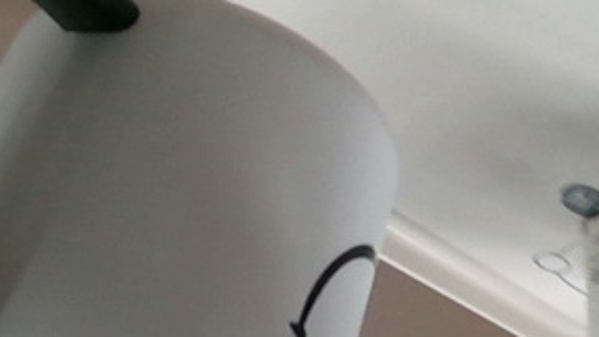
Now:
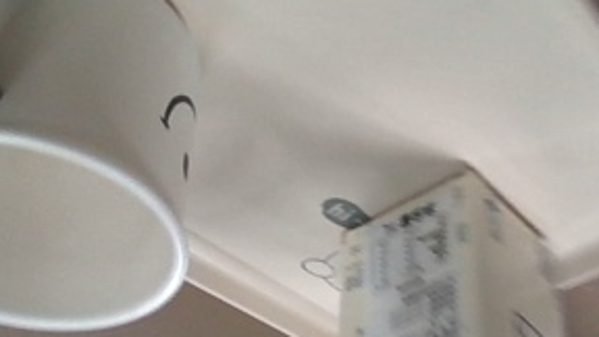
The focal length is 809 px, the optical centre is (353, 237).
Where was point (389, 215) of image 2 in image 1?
out of view
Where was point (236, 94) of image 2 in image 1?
[477, 73]
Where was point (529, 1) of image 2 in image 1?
out of view
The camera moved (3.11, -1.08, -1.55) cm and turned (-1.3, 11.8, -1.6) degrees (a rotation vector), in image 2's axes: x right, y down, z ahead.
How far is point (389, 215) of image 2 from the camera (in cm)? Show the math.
Same point in image 1: out of view, so can't triangulate
Estimated depth: about 36.2 cm
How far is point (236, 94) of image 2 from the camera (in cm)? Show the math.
Same point in image 1: (477, 73)
Lens distortion: small
Corrected for the turn = (477, 73) rotated by (1.3, -11.8, 1.6) degrees = (314, 57)
Disparity in x = 314 - 236 = 78 px
Pixels from centre = 314 - 353 = -39 px
Depth = (focal length * move right - pixels from centre * move ahead) / disparity = (809 * 3.11 - (-39) * (-1.55)) / 78 = (2515.99 - 60.45) / 78 = 2455.54 / 78 = 31.5 cm
